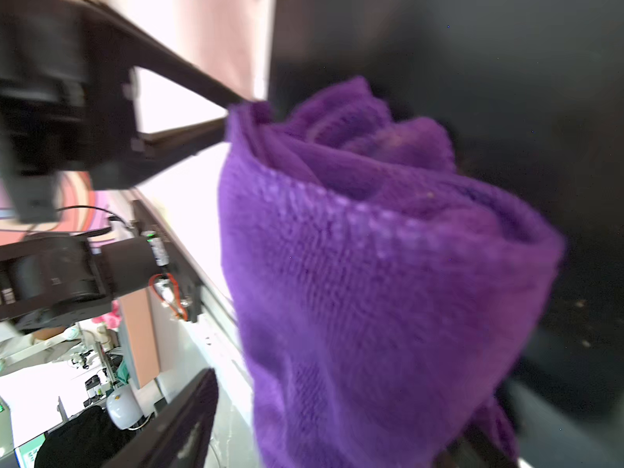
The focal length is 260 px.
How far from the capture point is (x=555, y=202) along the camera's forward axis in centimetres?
7.9

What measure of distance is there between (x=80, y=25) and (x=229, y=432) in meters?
0.40

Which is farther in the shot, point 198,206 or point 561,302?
point 198,206

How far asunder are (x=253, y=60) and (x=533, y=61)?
0.454 feet

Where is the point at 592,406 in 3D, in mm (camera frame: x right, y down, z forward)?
(93, 53, 84)

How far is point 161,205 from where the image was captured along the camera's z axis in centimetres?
33.4

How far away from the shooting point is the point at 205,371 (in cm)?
8.9

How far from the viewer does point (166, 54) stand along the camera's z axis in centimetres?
11.7

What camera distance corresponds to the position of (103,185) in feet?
0.41

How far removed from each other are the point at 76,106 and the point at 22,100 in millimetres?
16

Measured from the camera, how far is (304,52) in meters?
0.13

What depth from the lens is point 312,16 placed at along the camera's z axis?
0.396ft

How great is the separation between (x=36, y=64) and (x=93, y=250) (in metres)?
0.30

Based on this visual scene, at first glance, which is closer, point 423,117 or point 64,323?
point 423,117

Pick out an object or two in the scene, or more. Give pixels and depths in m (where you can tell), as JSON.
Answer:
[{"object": "bare screen", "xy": [584, 323], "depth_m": 0.080}, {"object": "crumpled purple cloth", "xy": [378, 263]}]

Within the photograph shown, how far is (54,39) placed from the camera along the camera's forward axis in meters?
0.09

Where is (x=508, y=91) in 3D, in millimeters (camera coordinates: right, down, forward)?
(61, -41, 80)
